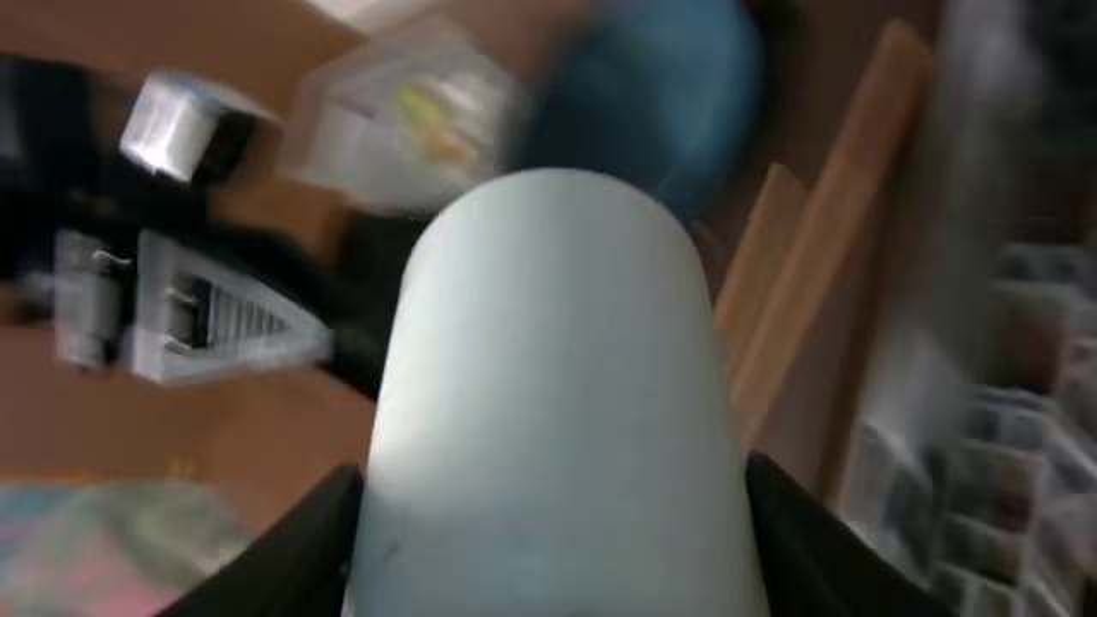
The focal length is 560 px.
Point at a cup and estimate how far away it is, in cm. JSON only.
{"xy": [549, 395], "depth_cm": 7.6}
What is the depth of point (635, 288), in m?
0.09
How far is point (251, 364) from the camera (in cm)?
23.6
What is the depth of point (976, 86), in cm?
26.1
